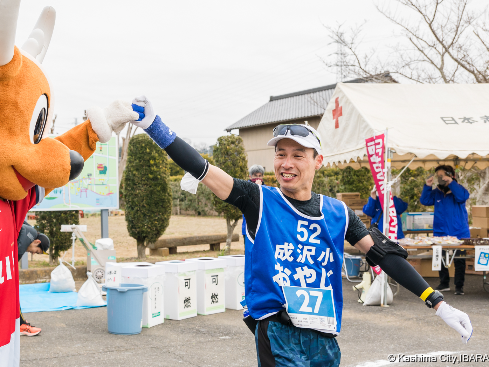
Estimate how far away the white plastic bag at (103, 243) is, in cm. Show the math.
Edge pixels: (95, 244), (113, 244)
Physical span ≈ 31.0 cm
Span in pixels = 113 - 95 = 18 px
Focal length ≈ 510 px
Distance from the camera = focal length · physical span / span in pixels = 510 · 31.0 / 18 = 878.3 cm
